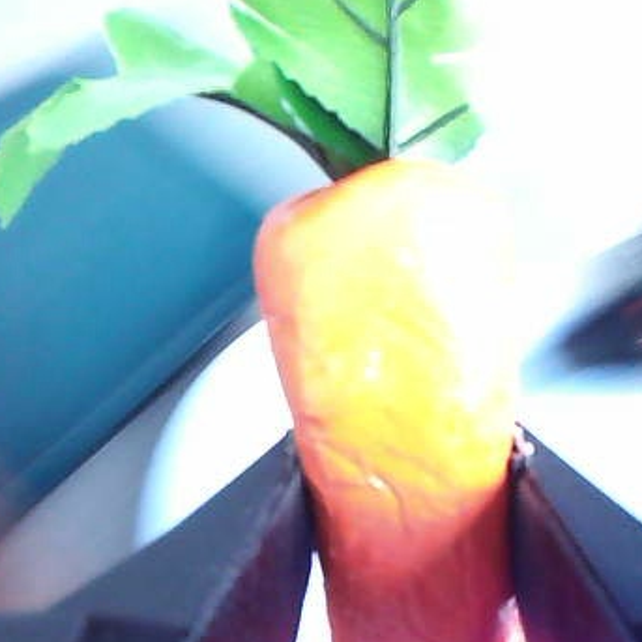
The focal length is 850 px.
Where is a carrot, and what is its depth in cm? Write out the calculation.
Position in the image: (386, 390)
Opposite edges: (299, 459), (515, 434)
Apparent size = sqrt((515 - 299)^2 + (459 - 434)^2) = 217 px
True size: about 3.0 cm
Distance = focal length * true size / apparent size = 850 * 3.0 / 217 = 11.8 cm
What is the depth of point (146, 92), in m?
0.122
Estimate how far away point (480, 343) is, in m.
0.111
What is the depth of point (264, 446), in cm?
35.9
